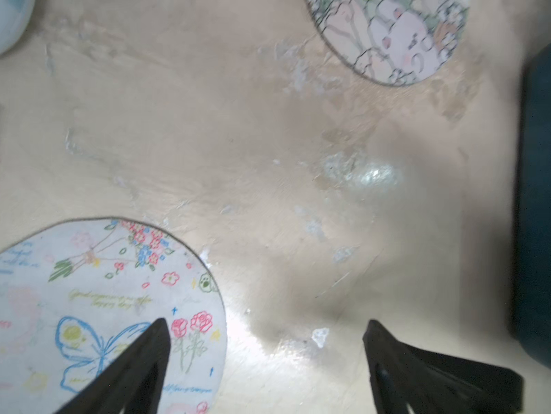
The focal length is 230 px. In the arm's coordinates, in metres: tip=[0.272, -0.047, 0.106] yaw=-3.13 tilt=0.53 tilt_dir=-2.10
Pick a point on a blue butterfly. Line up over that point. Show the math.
Blue butterfly: pixel (82, 347)
Spot straight below the gripper: (241, 269)
Gap right in the image ≈ -0.105 m
Gap up in the image ≈ -0.041 m
Image right, in the arm's axes = (cos(yaw), sin(yaw)) = (cos(-3.13), sin(-3.13)) = (-1.000, -0.012)
Image up, in the arm's axes = (-sin(yaw), cos(yaw)) = (0.012, -1.000)
Move = gap right × image right + gap up × image up = -0.105 × (-1.000, -0.012) + (-0.041) × (0.012, -1.000) = (0.105, 0.042) m
New position = tip + move = (0.272, -0.047) + (0.105, 0.042) = (0.377, -0.005) m
Distance to move = √(0.105² + 0.042²) = 0.113 m
Already lined up (within 0.02 m)? 0.113 ≥ 0.02, so no
